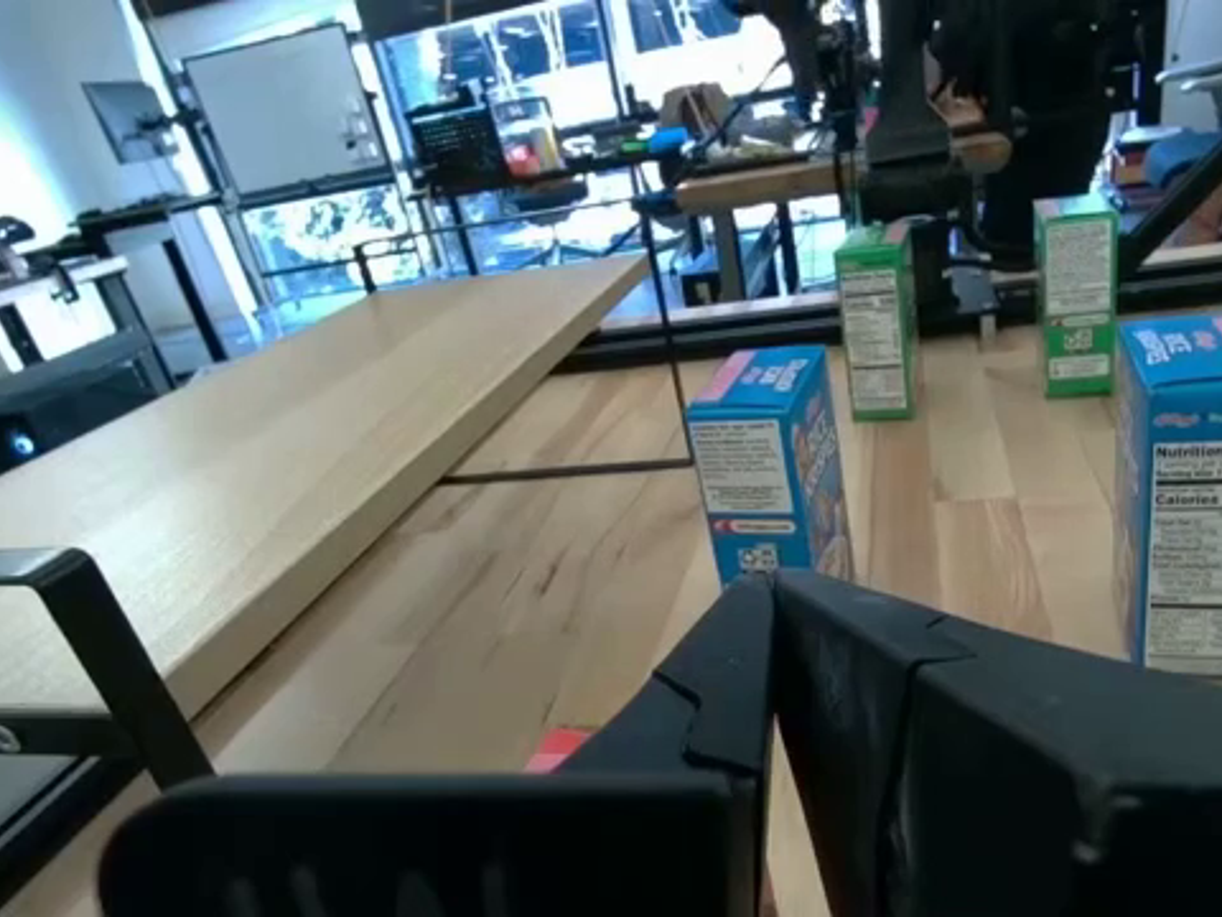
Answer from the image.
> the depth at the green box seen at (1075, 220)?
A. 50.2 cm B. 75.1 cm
A
